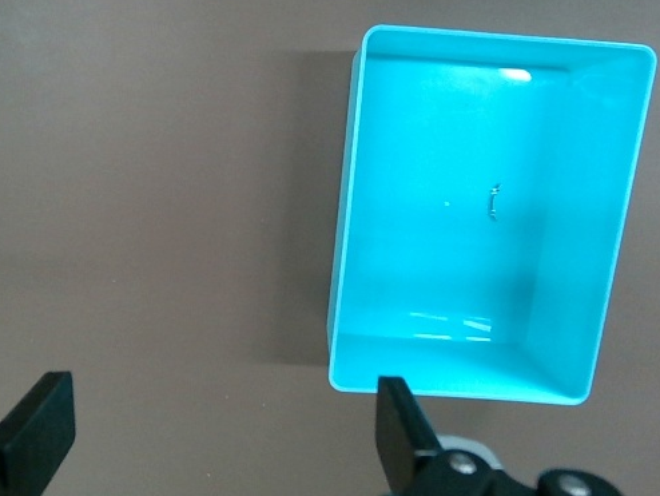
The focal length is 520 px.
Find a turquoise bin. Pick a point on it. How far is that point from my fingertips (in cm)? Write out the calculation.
Where the fingertips would meet: pixel (229, 387), depth: about 16.4 cm
Turquoise bin: pixel (493, 143), depth: about 52.7 cm
Ahead = object depth - fingertip depth = 52.7 - 16.4 = 36.3 cm
Right of the fingertips: about 24.6 cm
Down from the fingertips: about -11.6 cm
Total distance = sqrt(ahead^2 + right^2 + down^2) = sqrt(36.3^2 + 24.6^2 + (-11.6)^2) = 45.4 cm
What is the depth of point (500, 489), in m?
0.100
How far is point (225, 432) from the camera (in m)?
0.585
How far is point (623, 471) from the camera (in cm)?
59.1
